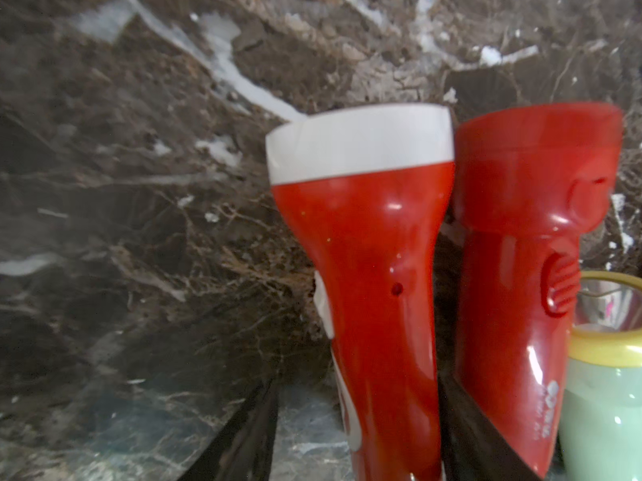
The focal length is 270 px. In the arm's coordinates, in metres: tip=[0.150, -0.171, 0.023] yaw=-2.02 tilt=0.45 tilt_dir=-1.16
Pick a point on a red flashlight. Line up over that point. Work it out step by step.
Red flashlight: pixel (360, 249)
Where the gripper would land: (354, 392)
Gap right in the picture: about -0.008 m (measured in the arm's xy plane; from this camera angle, the point appears right of the landing spot)
Gap up in the picture: about 0.053 m
Picture right, in the arm's axes = (cos(yaw), sin(yaw)) = (cos(-2.02), sin(-2.02)) = (-0.434, -0.901)
Picture up, in the arm's axes = (-sin(yaw), cos(yaw)) = (0.901, -0.434)
Move = gap right * picture right + gap up * picture up = -0.008 * (-0.434, -0.901) + 0.053 * (0.901, -0.434) = (0.051, -0.016) m
New position = tip + move = (0.150, -0.171) + (0.051, -0.016) = (0.201, -0.187) m
Length of the move = sqrt(0.051^2 + (-0.016)^2) = 0.053 m
Lined up already (within 0.02 m)? 0.053 >= 0.02, so no
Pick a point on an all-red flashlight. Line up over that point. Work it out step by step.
All-red flashlight: pixel (527, 249)
Where the gripper would land: (354, 392)
Gap right in the picture: about 0.049 m
Gap up in the picture: about 0.049 m
Picture right, in the arm's axes = (cos(yaw), sin(yaw)) = (cos(-2.02), sin(-2.02)) = (-0.434, -0.901)
Picture up, in the arm's axes = (-sin(yaw), cos(yaw)) = (0.901, -0.434)
Move = gap right * picture right + gap up * picture up = 0.049 * (-0.434, -0.901) + 0.049 * (0.901, -0.434) = (0.023, -0.065) m
New position = tip + move = (0.150, -0.171) + (0.023, -0.065) = (0.173, -0.236) m
Length of the move = sqrt(0.023^2 + (-0.065)^2) = 0.069 m
Lined up already (within 0.02 m)? 0.069 >= 0.02, so no
